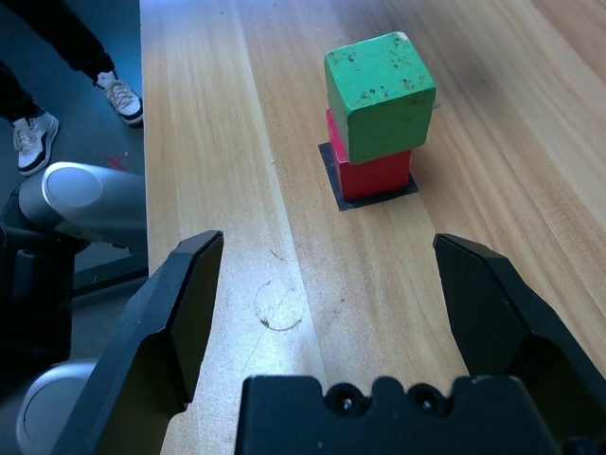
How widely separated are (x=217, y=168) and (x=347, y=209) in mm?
96

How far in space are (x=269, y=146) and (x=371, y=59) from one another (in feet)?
0.344

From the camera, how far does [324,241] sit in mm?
217

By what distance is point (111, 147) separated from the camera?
1.485 m

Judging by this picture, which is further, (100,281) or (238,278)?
(100,281)

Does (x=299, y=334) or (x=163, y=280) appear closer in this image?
(x=163, y=280)

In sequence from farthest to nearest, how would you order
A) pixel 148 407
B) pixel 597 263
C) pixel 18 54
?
pixel 18 54
pixel 597 263
pixel 148 407

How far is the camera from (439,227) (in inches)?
8.25

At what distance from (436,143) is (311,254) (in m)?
0.108

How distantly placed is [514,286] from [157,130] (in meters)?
0.265

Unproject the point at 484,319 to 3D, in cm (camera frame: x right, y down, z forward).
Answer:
(4.9, 2.4, 9.6)

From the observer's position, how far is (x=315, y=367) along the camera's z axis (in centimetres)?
18.7

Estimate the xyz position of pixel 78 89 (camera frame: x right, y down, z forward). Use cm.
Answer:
(-101.2, -64.1, 170.5)

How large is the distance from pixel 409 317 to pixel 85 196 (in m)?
0.387

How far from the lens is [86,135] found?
1547 mm

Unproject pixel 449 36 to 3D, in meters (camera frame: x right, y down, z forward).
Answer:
(0.116, -0.144, 0.277)

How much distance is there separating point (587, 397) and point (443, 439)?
0.035 meters

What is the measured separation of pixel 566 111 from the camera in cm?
23.0

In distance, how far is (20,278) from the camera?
33.7 centimetres

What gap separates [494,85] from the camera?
0.248 metres

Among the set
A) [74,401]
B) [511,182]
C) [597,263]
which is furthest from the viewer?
[74,401]

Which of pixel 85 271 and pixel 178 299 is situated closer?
pixel 178 299

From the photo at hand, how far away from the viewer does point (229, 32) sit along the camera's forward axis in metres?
0.322
